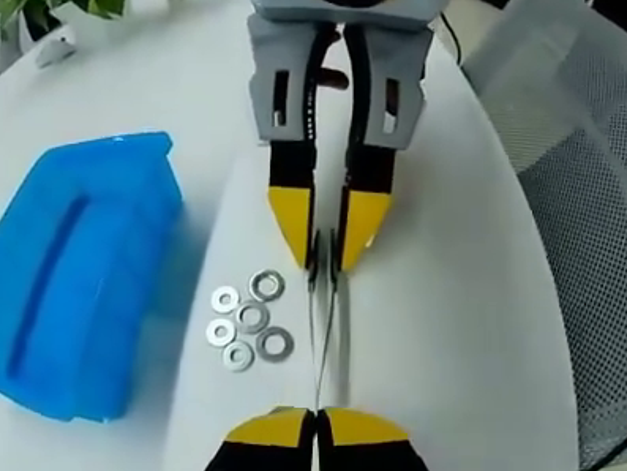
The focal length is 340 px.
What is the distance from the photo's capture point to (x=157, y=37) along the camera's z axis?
1.484ft

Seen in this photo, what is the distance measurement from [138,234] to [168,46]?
404 mm

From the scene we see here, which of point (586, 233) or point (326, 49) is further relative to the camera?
point (586, 233)

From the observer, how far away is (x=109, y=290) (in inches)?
5.23

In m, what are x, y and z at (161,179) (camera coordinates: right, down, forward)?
(-0.089, -0.034, 0.180)

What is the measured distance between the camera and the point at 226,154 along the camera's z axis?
247 millimetres

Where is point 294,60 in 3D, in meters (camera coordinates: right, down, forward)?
(-0.009, -0.081, 0.139)

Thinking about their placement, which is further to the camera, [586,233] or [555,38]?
[555,38]

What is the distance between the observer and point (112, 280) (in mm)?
136

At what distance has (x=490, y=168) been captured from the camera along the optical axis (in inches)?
9.38

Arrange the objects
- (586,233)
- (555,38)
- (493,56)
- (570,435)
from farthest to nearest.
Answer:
(493,56)
(555,38)
(586,233)
(570,435)

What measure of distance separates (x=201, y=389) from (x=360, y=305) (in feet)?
0.308

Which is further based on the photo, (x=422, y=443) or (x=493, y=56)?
(x=493, y=56)

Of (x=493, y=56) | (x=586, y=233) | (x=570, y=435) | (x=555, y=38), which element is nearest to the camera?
(x=570, y=435)

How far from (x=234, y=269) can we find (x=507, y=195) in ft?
0.663

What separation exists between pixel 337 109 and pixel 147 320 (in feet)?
0.742

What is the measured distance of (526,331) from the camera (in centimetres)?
15.9

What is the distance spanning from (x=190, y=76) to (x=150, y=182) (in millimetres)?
234

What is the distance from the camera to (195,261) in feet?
0.625

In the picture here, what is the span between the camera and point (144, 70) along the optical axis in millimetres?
365

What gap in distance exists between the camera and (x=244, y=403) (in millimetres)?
143

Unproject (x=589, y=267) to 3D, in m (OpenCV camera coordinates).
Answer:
(0.213, 0.021, 0.191)

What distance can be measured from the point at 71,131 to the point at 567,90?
0.527 meters
